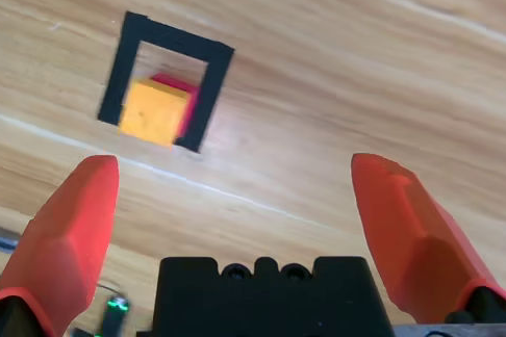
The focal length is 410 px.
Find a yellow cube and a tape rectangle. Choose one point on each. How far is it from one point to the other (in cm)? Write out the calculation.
Yellow cube: at (154, 110), depth ≈ 29.9 cm
Tape rectangle: at (119, 70), depth ≈ 37.1 cm
Gap in the image plane ≈ 6.2 cm
Depth gap = 37.1 − 29.9 = 7.2 cm
Straight-line distance = √(gap in the image plane² + depth gap²) = √(6.2² + 7.2²) = 9.5 cm
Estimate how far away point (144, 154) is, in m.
0.389
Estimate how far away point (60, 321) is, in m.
0.096
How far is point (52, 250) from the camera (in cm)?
9.6
